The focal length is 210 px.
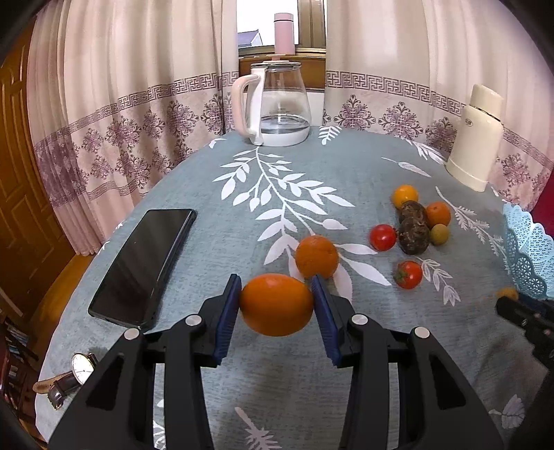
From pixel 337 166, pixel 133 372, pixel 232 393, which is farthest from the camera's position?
pixel 337 166

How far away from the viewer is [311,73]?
0.514 metres

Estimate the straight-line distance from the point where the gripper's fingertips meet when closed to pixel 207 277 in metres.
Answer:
0.085

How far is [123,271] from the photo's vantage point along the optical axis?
6.88 inches

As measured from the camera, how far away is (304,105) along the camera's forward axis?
427 mm

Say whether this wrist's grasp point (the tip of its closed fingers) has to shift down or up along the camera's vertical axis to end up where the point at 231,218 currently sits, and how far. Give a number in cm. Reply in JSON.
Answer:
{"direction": "up", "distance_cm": 4.5}

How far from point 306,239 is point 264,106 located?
34.5cm

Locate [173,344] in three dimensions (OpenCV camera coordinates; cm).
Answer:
(-3.5, 4.1, 6.0)

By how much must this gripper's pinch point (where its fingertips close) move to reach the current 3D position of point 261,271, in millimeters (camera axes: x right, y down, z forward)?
(-12, 7, 63)

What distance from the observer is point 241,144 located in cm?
44.5

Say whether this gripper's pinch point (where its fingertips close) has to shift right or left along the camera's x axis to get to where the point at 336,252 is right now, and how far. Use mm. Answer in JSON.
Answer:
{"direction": "right", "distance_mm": 54}

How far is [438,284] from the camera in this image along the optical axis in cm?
17.0

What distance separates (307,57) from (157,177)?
70.1 centimetres

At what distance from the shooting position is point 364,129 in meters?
0.569

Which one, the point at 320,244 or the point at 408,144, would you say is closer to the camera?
the point at 320,244

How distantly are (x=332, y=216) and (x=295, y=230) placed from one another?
53 mm

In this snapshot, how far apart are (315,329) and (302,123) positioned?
433 mm

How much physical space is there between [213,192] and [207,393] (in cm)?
24.9

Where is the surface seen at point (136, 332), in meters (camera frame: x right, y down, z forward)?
(-0.054, 0.041, 0.062)

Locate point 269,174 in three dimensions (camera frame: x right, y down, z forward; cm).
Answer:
(-0.8, -8.4, 33.2)

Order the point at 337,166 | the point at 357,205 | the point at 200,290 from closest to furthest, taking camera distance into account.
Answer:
1. the point at 200,290
2. the point at 357,205
3. the point at 337,166

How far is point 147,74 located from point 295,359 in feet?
2.671

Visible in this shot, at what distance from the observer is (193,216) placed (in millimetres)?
249

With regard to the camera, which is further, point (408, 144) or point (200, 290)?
point (408, 144)

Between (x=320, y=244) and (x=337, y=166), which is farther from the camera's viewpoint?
(x=337, y=166)

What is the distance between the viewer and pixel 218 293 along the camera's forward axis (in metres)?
0.175

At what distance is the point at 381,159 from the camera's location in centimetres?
37.7
